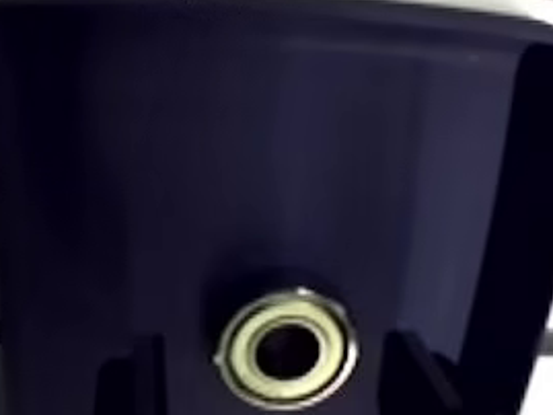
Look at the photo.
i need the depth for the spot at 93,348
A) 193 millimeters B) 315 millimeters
A)
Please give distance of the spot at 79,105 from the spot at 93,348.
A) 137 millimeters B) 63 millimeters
B)
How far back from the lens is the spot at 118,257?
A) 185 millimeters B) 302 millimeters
A)
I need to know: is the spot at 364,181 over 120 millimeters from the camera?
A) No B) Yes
B)
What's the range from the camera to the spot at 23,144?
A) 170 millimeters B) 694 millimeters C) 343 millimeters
A)
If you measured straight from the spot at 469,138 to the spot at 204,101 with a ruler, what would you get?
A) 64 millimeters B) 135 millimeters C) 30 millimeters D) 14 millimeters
A)
